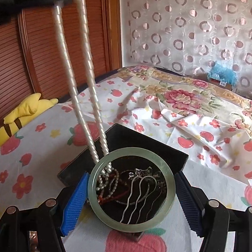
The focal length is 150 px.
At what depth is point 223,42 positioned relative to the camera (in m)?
1.259

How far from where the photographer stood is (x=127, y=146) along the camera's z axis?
0.787 ft

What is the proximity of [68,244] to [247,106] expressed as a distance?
1.288 metres

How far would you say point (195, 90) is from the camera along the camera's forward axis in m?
1.036

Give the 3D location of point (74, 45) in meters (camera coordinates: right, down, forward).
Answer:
(-0.374, -0.586, 0.897)

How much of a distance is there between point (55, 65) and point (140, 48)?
148.2 centimetres

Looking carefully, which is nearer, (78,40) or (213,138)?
(213,138)

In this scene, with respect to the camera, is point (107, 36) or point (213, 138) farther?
point (107, 36)

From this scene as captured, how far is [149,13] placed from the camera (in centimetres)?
153.2

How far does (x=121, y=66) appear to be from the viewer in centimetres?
226.9

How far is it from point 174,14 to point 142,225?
2048 millimetres

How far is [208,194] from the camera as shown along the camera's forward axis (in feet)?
0.607

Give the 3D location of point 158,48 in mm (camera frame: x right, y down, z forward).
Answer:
(430, -1077, 1802)

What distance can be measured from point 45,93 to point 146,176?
0.907 metres

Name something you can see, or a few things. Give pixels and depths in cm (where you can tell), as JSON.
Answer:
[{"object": "pale green jade bangle", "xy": [94, 197]}, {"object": "black jewelry box", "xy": [170, 157], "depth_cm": 19.3}, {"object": "wavy silver hairpin", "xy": [135, 202], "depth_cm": 18.0}, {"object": "necklace", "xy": [91, 77]}, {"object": "yellow plush toy", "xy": [21, 116], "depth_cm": 54.4}, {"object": "strawberry-print cloth", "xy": [157, 245], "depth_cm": 14.0}]

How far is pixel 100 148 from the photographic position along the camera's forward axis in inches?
8.77

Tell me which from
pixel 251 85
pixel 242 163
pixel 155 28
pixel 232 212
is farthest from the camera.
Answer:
pixel 155 28

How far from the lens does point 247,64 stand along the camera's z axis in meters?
1.194
